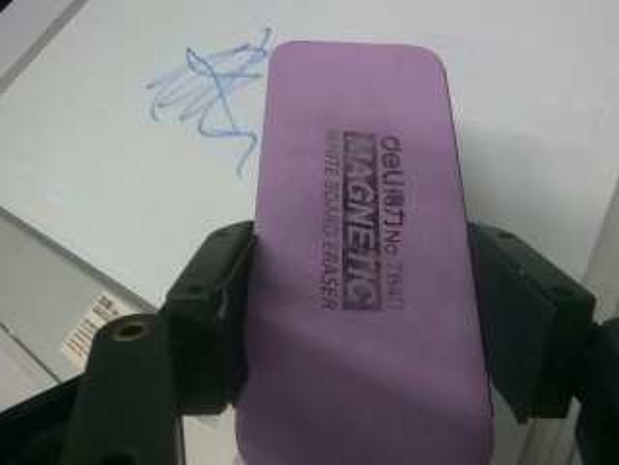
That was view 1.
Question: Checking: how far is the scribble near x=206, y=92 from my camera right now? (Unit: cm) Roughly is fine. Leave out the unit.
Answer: 25

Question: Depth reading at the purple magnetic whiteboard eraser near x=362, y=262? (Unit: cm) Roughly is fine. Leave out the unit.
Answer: 9

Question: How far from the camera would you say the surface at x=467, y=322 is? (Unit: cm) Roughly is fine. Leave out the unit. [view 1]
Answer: 8

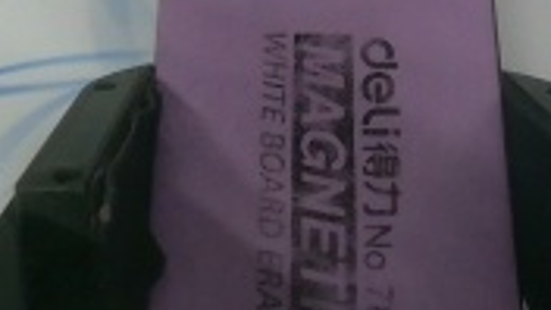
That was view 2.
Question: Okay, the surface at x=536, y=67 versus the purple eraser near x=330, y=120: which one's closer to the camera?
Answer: purple eraser near x=330, y=120

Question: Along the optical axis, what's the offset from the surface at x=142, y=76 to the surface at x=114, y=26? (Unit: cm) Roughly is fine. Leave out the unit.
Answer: 4

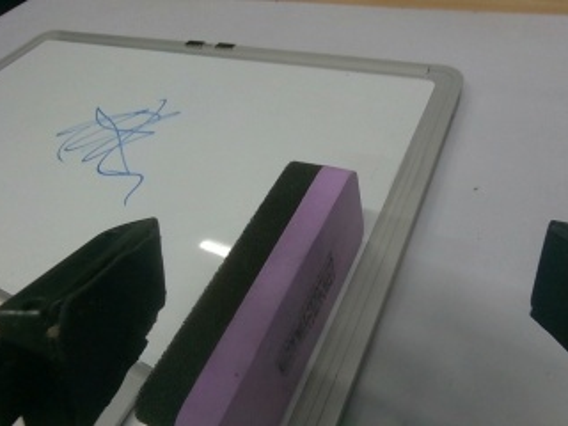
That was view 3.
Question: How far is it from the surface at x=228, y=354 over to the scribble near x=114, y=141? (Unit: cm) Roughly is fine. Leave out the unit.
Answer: 22

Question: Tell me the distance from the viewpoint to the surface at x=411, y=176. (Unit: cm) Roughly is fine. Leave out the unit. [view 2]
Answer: 8

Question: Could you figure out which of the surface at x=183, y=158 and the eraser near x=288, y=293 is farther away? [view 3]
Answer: surface at x=183, y=158

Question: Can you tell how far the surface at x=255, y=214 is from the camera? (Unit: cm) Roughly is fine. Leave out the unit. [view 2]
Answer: 8

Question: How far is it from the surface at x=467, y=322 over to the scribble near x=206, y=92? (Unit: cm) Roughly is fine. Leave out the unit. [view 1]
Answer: 21

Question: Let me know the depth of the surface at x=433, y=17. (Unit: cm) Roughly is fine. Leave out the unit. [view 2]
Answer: 9

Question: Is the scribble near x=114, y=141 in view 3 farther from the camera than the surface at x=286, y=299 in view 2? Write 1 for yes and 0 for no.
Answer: 1

